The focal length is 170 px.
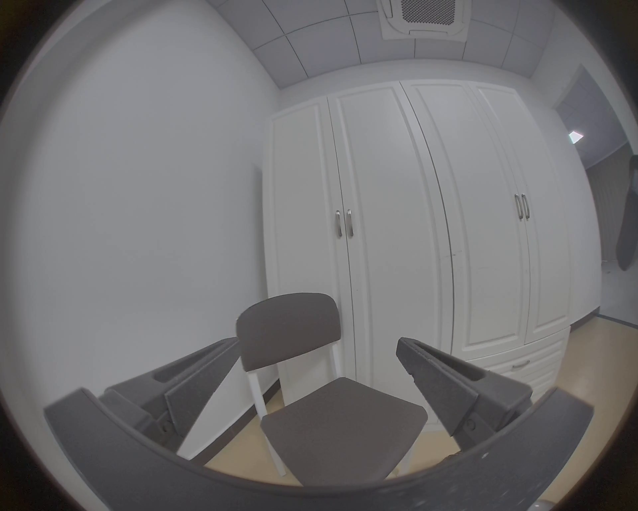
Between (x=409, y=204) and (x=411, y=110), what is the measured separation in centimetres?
47.5

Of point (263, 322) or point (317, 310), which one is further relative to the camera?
point (317, 310)

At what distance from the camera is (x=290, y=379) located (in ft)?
2.44

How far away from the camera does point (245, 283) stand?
0.93m

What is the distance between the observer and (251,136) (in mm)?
1035

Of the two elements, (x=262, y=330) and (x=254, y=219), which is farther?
(x=254, y=219)

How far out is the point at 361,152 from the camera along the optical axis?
25.84 inches

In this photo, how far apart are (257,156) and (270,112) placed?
0.61 metres

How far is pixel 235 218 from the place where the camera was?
2.951 ft

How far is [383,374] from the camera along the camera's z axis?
61.2 centimetres

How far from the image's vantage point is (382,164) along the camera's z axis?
629 millimetres

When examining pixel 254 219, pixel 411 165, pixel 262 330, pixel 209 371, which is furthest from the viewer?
pixel 254 219

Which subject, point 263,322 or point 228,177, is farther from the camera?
point 228,177

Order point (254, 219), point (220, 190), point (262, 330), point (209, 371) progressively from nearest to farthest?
point (209, 371) → point (262, 330) → point (220, 190) → point (254, 219)

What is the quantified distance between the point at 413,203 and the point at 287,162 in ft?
1.96

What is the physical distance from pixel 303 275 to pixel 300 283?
0.04m

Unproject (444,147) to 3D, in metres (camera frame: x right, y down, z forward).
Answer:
(0.527, -0.451, 0.542)

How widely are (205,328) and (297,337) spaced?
0.45 m

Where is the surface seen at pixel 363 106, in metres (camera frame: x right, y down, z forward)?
(0.214, -0.714, 0.651)

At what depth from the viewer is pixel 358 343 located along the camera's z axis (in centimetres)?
65.1

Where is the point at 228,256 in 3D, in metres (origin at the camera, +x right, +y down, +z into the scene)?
(-0.464, 0.006, 0.832)

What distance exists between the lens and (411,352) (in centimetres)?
7.4

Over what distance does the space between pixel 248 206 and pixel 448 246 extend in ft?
3.50
